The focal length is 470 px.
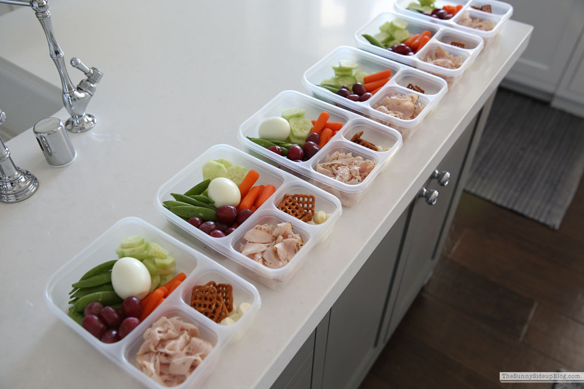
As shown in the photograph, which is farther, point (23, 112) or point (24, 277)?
point (23, 112)

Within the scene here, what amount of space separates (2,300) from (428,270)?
140 cm

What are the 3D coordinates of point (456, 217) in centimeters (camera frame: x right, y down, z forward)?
(74, 10, 212)

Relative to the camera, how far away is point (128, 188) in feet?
3.10

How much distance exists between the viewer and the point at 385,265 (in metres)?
1.20

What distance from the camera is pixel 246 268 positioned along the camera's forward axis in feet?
2.57

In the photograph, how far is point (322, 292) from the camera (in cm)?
77

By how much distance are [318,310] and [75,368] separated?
37 centimetres

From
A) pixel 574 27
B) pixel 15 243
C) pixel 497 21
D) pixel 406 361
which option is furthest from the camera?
pixel 574 27

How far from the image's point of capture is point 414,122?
1.00 metres

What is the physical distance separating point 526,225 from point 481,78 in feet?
3.74

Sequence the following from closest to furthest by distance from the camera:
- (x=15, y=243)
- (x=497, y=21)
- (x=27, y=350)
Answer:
(x=27, y=350) → (x=15, y=243) → (x=497, y=21)

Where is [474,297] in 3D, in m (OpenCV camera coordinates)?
(0.72, 0.41, 1.86)

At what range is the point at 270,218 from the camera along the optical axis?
0.84 m

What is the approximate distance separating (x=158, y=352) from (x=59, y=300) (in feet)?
0.70

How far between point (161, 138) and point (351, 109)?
1.41 ft

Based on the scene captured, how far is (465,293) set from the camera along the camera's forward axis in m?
1.88

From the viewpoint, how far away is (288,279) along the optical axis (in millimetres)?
784

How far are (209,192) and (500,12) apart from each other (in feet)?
3.34

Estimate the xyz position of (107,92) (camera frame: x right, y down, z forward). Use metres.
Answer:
(-0.45, -0.25, 1.16)

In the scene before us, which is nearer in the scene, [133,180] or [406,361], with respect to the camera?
[133,180]

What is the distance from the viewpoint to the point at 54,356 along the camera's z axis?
707mm

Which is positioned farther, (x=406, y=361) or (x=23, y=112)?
(x=406, y=361)
